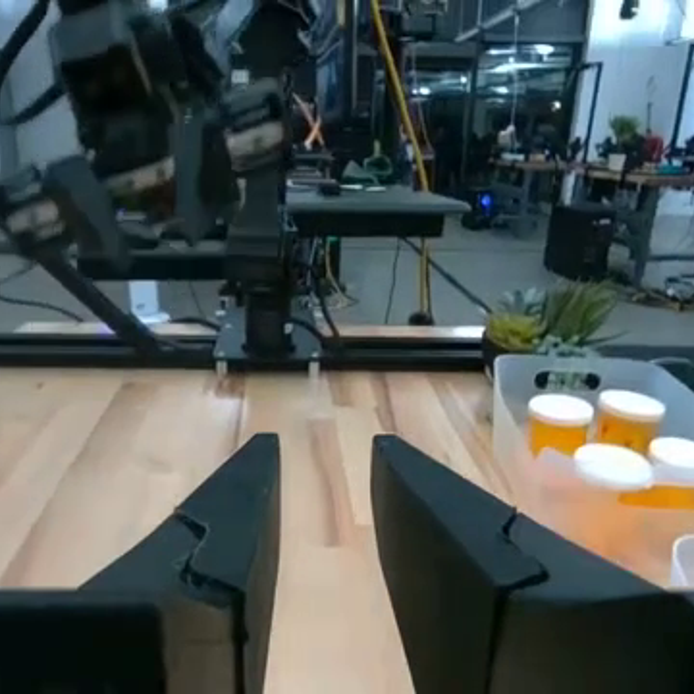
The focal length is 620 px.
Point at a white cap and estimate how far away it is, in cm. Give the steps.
Pixel: (613, 469)
Opposite edges: (575, 467), (650, 467)
Size in the image = 650 - 575 = 75 px
Physical size ~ 4.8 cm
Depth = focal length * physical size / size in the image = 620 * 4.8 / 75 = 39.7 cm
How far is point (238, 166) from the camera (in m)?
0.391
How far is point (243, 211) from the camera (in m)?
0.672
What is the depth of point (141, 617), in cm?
3.4
